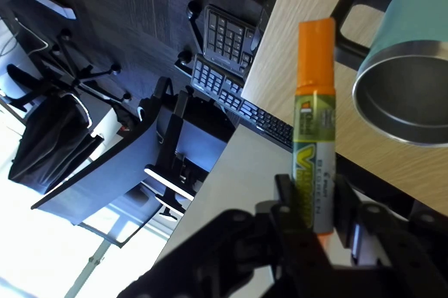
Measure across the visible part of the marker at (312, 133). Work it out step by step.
Actual span ~ 2.0 cm
Edges: (293, 133), (334, 133)
Span in the image = 334 - 293 = 41 px
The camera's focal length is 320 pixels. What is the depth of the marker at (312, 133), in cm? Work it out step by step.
Depth = focal length * actual span / span in the image = 320 * 2.0 / 41 = 15.6 cm
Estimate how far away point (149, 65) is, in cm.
204.6
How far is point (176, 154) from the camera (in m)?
1.71
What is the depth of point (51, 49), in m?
2.53
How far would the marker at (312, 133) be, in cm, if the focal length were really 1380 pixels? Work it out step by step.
Depth = focal length * actual span / span in the image = 1380 * 2.0 / 41 = 67.3 cm
